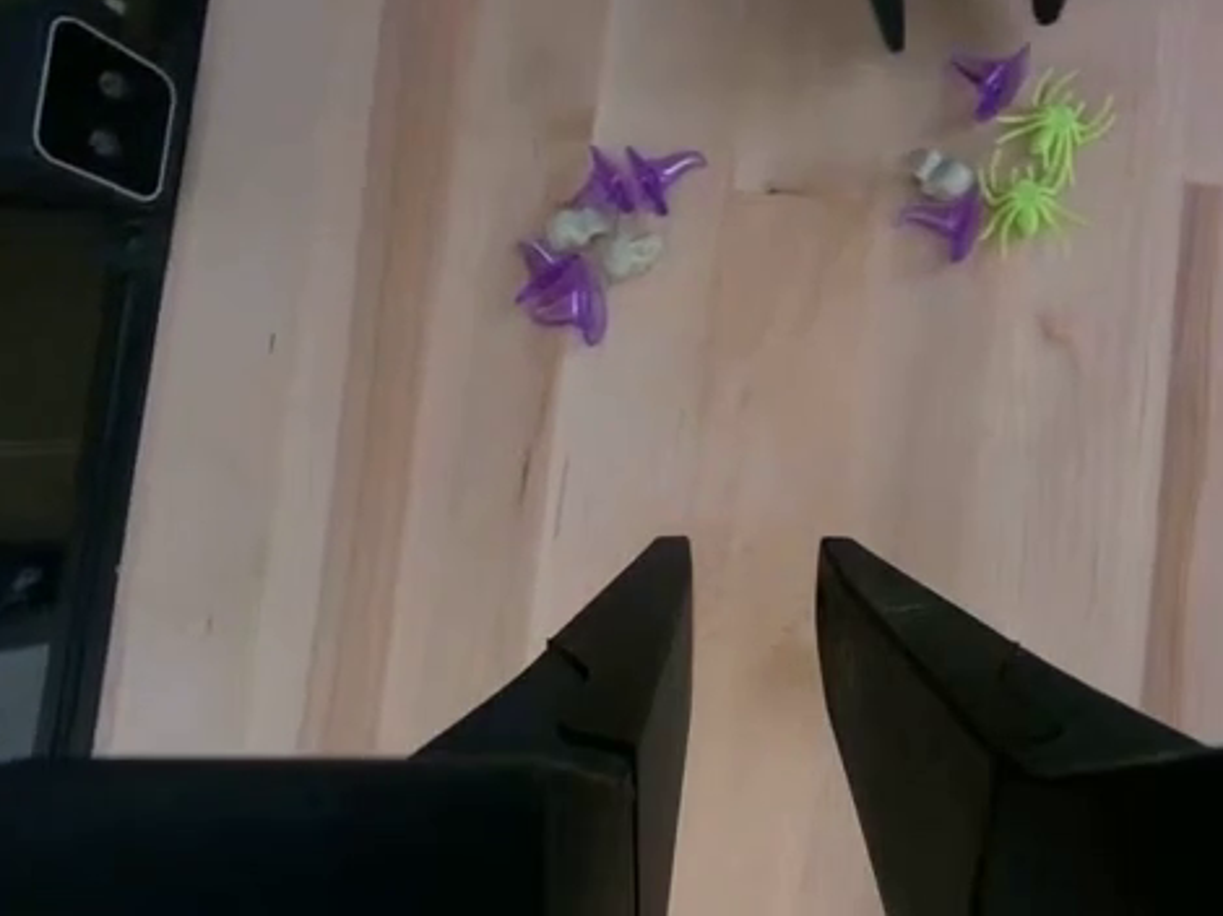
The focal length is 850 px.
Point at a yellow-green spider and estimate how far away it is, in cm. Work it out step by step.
Position in the image: (1023, 204)
Endpoints: (988, 210), (1061, 182)
Apparent span = sqrt((1061 - 988)^2 + (210 - 182)^2) = 78 px
Physical span: about 2.2 cm
Depth = focal length * physical span / apparent span = 850 * 2.2 / 78 = 24.0 cm
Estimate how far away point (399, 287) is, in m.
0.269
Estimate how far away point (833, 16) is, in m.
0.258
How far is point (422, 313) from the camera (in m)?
0.267
